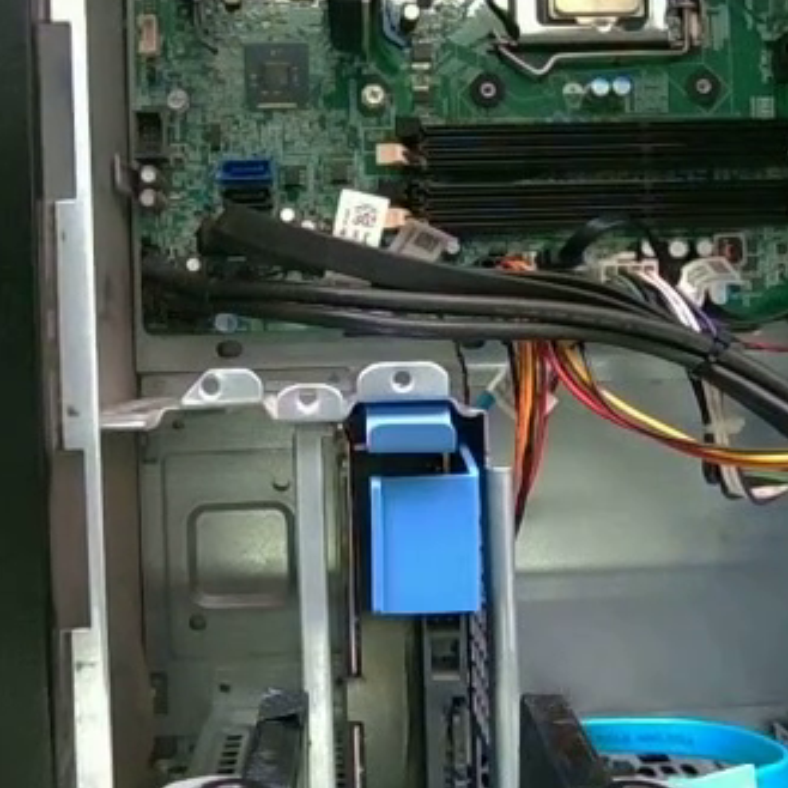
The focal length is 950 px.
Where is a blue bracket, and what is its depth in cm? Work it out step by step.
Location: (427, 516)
Opposite edges: (421, 406), (430, 612)
Apparent span = √((430 - 421)² + (612 - 406)²) = 206 px
Real span ≈ 3.9 cm
Distance from the camera = focal length × real span / apparent span = 950 × 3.9 / 206 = 18.0 cm
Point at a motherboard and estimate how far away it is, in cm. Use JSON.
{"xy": [470, 17], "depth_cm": 32.2}
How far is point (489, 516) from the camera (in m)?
0.190
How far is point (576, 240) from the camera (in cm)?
29.5
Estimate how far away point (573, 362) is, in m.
0.264
